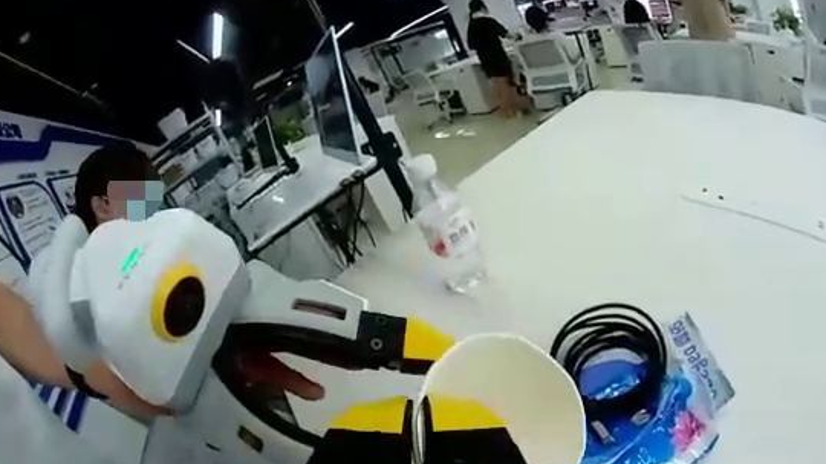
The distance from the camera to the bottle is 0.344 m.
For the bottle, the width is 0.054 m.
